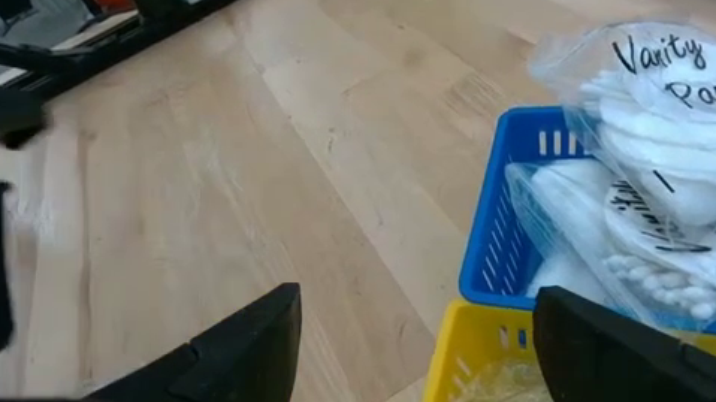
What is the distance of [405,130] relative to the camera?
1.137 ft

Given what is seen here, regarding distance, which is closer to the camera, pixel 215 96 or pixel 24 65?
pixel 215 96

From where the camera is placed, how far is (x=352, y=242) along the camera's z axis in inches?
11.52

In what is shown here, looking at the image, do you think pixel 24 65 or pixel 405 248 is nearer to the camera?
pixel 405 248

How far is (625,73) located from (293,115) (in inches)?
10.66

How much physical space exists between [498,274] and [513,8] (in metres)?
0.290

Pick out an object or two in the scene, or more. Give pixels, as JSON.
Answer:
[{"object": "blue basket", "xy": [529, 248]}]

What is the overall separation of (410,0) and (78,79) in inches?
16.47

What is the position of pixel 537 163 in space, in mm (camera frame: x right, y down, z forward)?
(88, -18, 235)

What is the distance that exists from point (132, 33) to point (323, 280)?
48.8 cm

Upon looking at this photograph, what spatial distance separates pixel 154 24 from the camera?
23.86 inches

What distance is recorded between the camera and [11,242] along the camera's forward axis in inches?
16.47

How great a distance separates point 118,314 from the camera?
317 mm

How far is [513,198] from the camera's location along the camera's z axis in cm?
20.1

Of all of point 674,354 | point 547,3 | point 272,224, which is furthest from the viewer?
point 547,3

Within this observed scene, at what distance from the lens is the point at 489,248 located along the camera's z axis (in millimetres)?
199

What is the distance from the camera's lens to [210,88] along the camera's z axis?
1.594 ft

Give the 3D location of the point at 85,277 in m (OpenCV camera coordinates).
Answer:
(-0.199, 0.056, 0.353)
